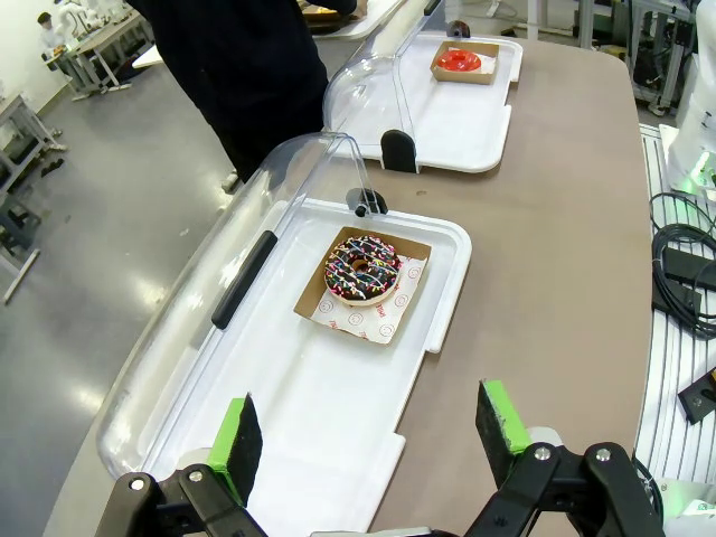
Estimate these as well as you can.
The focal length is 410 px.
How far does point column 623, row 176 lie from the point of view of this shot?
From the look of it, point column 623, row 176 is 0.54 meters from the camera.

How far does point column 198, row 336 lie from the point of view of this shot?
From the look of it, point column 198, row 336 is 0.33 meters from the camera.

How far does point column 97, row 481 lie from the point of view of this shot?
From the look of it, point column 97, row 481 is 1.31 meters from the camera.

How far does point column 95, row 247 lie from the point of view of this shot?
From the look of it, point column 95, row 247 is 2.11 meters from the camera.

How far does point column 22, row 176 lie from the point of view of this shot?
From the look of it, point column 22, row 176 is 3.12 meters from the camera.

How far does point column 370, row 370 lie from the point of view of this shot?
From the look of it, point column 370, row 370 is 0.46 meters from the camera.

Range to point column 39, row 278?
The camera is separated from point column 39, row 278 by 2.13 meters.

